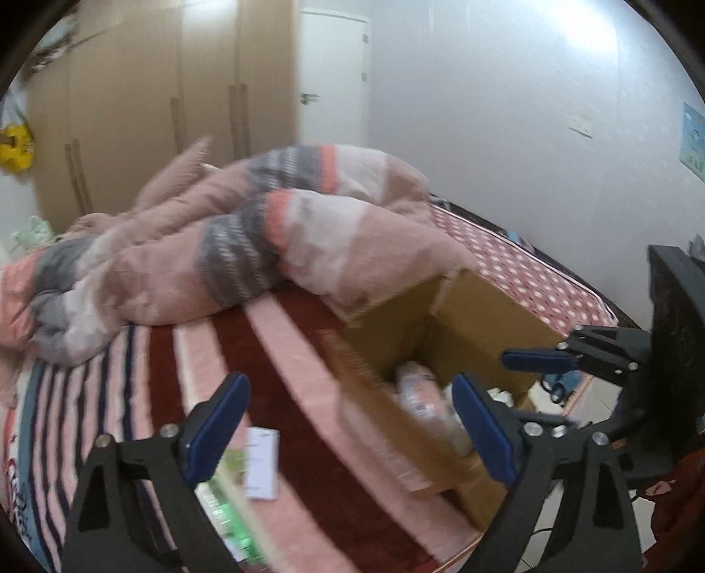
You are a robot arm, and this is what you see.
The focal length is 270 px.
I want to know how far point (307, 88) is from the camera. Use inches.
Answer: 78.7 inches
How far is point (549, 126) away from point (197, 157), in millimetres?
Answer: 1951 millimetres
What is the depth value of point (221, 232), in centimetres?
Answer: 41.8 centimetres
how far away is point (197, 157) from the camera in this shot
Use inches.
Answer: 23.7 inches
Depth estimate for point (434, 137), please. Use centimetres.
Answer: 199.4 centimetres
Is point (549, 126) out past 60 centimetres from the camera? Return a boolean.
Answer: true
